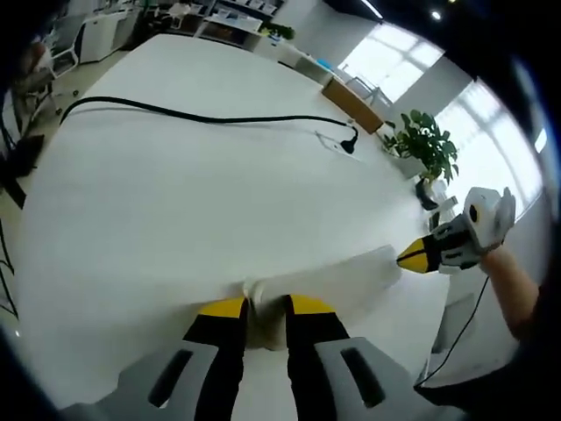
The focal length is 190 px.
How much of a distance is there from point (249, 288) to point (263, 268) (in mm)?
28

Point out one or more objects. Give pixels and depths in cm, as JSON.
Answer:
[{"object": "white cloth", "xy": [263, 317], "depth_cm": 10.7}]

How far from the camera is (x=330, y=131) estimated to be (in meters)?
0.42

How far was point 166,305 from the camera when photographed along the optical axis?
0.329ft

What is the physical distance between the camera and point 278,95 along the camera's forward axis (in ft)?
1.25

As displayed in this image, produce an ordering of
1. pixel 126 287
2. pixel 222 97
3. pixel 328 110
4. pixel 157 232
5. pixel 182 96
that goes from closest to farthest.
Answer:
pixel 126 287 → pixel 157 232 → pixel 182 96 → pixel 222 97 → pixel 328 110

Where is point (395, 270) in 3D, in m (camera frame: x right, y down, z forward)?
(0.184, 0.087, 0.230)

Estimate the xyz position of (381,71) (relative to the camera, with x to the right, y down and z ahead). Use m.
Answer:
(1.660, -2.210, 1.889)

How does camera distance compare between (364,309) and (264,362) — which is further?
(364,309)

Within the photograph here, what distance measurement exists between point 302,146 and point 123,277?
0.982 feet

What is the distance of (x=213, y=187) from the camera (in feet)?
0.56

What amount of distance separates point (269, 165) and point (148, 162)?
142mm

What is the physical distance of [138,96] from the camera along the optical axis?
0.562 feet

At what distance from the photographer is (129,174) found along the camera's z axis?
127 millimetres

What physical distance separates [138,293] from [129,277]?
1.3 cm

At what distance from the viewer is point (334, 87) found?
24.04 inches

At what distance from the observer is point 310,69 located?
2.32 m

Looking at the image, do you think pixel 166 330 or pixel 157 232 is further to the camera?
pixel 157 232
